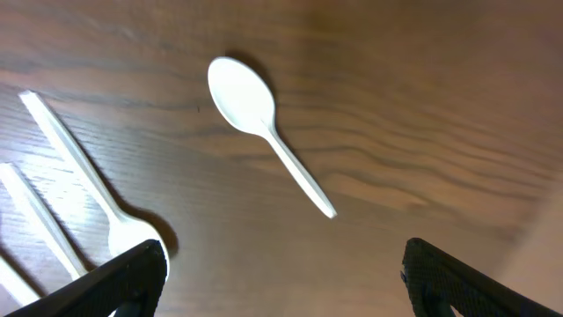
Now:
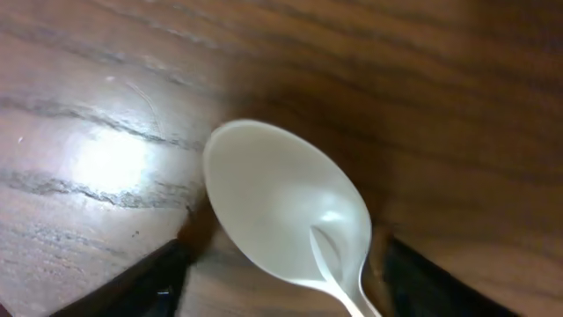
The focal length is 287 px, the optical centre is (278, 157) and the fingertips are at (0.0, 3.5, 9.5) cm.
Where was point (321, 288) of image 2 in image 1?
[257, 134]
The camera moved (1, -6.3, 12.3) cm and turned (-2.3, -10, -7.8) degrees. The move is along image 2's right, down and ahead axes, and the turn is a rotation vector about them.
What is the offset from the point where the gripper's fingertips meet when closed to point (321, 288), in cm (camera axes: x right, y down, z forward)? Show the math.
Same point in image 1: (257, 134)
Lens distortion: small
Without the rotation = (257, 134) rotated by (2.3, 10, 7.8) degrees = (311, 123)
Parallax in y = 123 - 288 = -165 px
Pixels from centre = 123 - 157 = -34 px
Depth = (focal length * move down - pixels from centre * move ahead) / parallax = (287 * (-6.3) - (-34) * 12.3) / (-165) = (-1808.1 - (-418.2)) / (-165) = -1389.9 / (-165) = 8.4 cm
Right of the camera = (x - centre x) * depth / focal length = (321 - 278) * 8.4 / 287 = 1.3 cm
Down from the camera = (y - centre y) * depth / focal length = (288 - 157) * 8.4 / 287 = 3.8 cm
Offset = (right, down, depth) - fingertips = (1.3, 3.8, 8.4) - (0.0, 3.5, 9.5) = (1.3, 0.3, -1.1) cm
If I closed now, would that point be between the fingertips? yes
